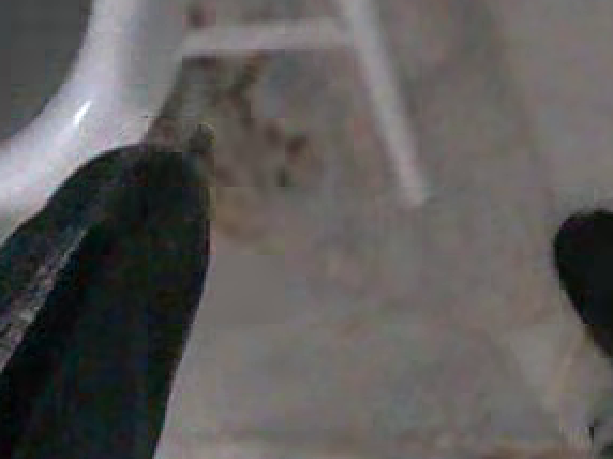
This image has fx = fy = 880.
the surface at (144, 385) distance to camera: 9 cm
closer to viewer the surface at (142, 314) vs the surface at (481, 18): The surface at (142, 314)
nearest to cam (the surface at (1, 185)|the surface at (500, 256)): The surface at (1, 185)
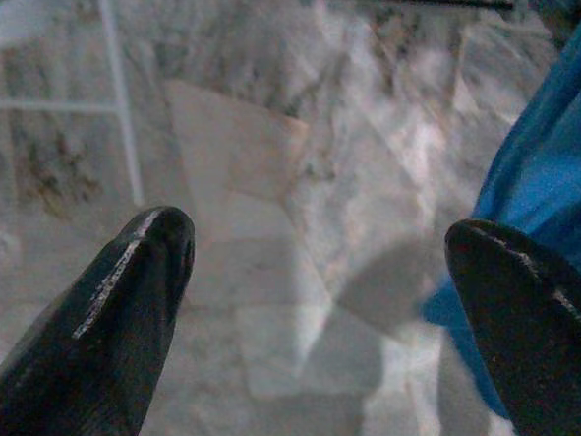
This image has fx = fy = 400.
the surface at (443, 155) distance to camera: 88 cm
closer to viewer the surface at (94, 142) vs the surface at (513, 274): The surface at (513, 274)
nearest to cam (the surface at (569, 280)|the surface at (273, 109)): The surface at (569, 280)
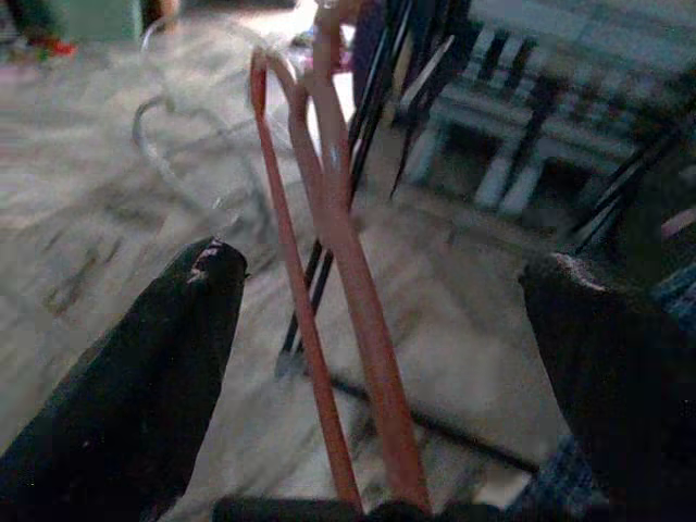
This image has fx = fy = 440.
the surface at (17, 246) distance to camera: 99 cm
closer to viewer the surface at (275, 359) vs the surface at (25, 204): The surface at (275, 359)
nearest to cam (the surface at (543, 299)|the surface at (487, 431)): The surface at (543, 299)
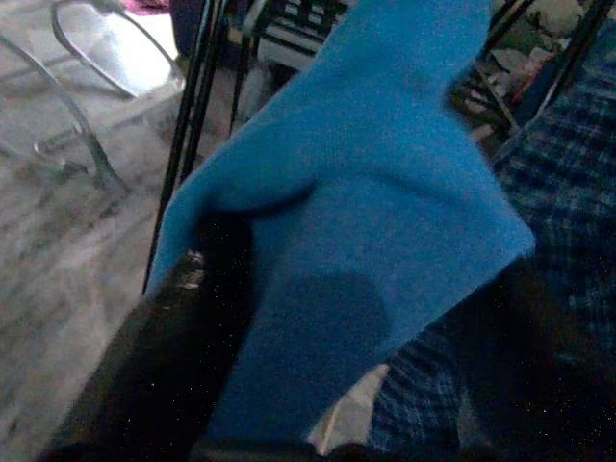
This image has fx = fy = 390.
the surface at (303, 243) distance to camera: 7 cm
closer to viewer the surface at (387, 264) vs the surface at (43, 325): The surface at (387, 264)
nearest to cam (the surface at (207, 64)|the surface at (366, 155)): The surface at (366, 155)
